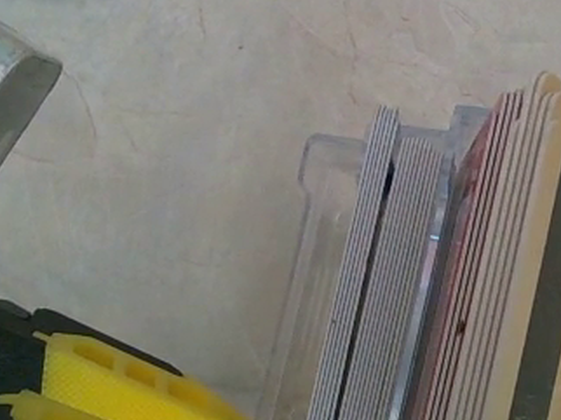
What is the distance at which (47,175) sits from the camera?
0.265m

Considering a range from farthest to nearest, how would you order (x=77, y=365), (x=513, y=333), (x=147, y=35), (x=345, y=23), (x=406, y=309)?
(x=147, y=35) > (x=345, y=23) > (x=77, y=365) > (x=406, y=309) > (x=513, y=333)

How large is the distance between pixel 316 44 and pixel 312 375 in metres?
0.107

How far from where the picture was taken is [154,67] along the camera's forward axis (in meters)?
0.254

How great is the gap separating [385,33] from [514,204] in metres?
0.135

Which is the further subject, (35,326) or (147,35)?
(147,35)

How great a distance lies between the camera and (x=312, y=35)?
229 mm

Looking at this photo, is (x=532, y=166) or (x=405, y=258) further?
(x=405, y=258)

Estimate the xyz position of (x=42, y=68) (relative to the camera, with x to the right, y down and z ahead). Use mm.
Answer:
(-40, -24, 122)

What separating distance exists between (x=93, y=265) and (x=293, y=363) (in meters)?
0.084

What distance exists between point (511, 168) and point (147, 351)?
0.544 ft

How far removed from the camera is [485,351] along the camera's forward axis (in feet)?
0.303

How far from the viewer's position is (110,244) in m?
0.248

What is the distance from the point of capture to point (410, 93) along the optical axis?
0.212 metres

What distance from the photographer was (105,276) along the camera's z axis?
0.247 metres

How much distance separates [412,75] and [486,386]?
0.459 feet

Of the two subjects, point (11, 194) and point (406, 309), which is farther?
point (11, 194)

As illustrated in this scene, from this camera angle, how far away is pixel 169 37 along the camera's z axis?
253 millimetres

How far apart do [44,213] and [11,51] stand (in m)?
0.161

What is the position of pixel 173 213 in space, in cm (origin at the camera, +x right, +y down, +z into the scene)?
(-3.6, 0.1, 24.0)

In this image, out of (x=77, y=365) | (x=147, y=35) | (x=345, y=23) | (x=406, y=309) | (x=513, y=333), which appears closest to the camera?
(x=513, y=333)

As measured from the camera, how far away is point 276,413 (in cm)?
21.2

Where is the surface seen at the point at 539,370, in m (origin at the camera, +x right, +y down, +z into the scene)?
(0.037, 0.023, 0.095)
